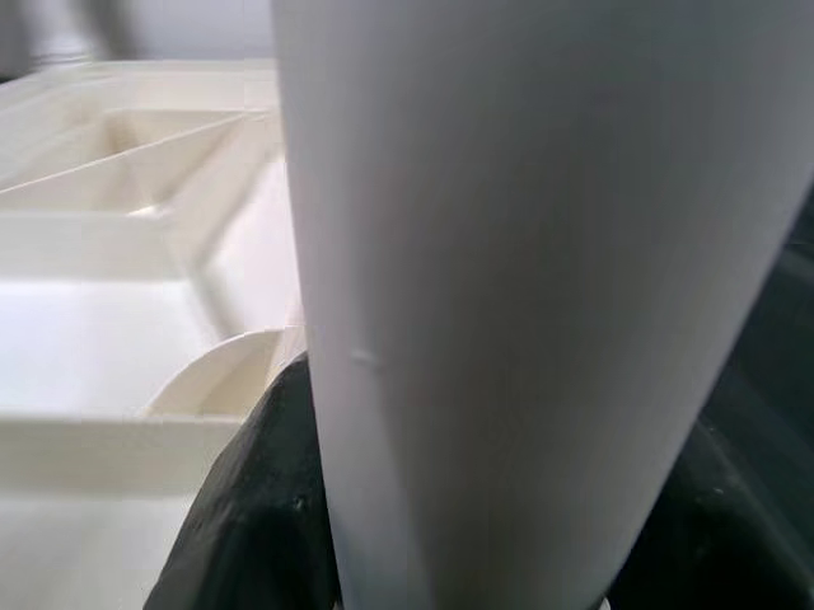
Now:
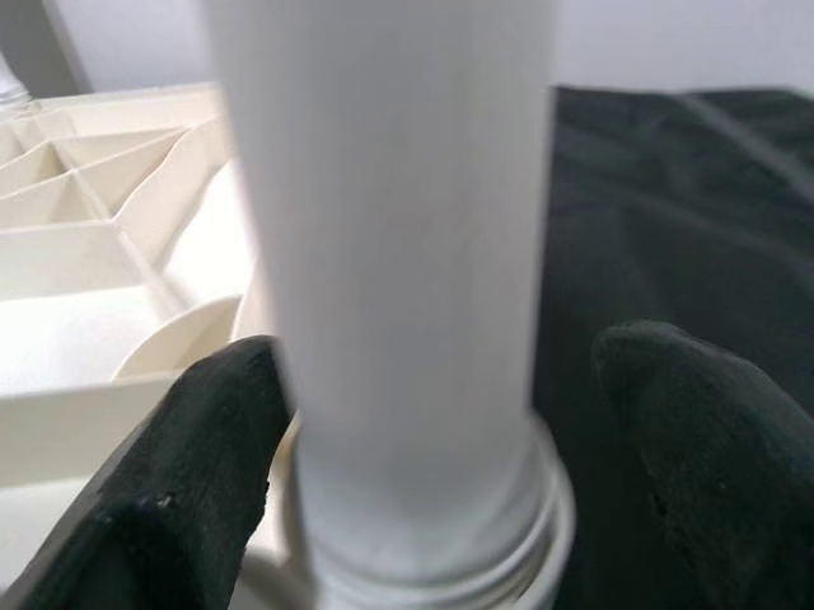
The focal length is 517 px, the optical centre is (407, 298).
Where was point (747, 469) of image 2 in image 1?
on the gripper
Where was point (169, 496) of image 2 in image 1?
on the gripper
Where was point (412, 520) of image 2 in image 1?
out of view
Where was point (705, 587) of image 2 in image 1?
on the gripper
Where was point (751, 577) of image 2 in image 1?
on the gripper
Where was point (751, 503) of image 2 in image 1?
on the gripper
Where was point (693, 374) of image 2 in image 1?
on the gripper
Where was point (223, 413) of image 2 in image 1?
on the gripper
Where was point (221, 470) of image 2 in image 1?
on the gripper
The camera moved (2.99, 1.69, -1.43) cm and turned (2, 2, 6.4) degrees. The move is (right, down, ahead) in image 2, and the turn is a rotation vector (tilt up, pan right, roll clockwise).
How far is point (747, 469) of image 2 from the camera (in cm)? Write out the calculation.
Same point in image 1: it moves with the camera, so can't triangulate
Depth by eye ≈ 6.2 cm
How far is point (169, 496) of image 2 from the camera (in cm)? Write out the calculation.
Same point in image 1: it moves with the camera, so can't triangulate
Depth by eye ≈ 5.7 cm
